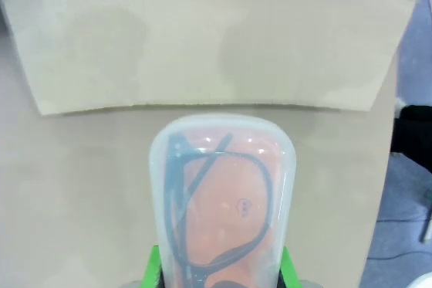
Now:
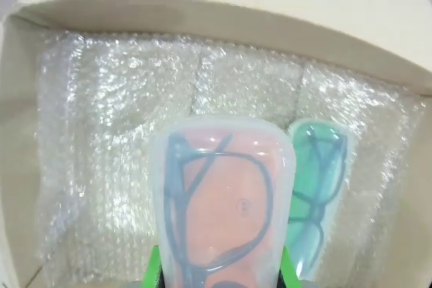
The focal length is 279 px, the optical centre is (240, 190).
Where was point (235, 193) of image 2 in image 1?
moved
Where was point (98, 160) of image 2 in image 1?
out of view
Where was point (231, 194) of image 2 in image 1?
moved
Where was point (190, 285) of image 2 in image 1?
moved
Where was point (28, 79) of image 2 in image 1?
out of view
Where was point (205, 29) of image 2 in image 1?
out of view
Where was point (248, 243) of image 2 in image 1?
moved
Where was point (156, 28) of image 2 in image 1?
out of view
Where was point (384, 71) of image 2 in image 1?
out of view
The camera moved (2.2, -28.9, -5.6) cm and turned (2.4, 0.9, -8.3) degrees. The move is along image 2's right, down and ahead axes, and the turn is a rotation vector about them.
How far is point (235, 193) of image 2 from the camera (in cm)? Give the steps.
Same point in image 1: it moved, so can't triangulate
Depth by eye ≈ 11.2 cm
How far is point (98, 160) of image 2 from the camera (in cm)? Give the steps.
Same point in image 1: out of view, so can't triangulate
Depth by eye ≈ 22.9 cm
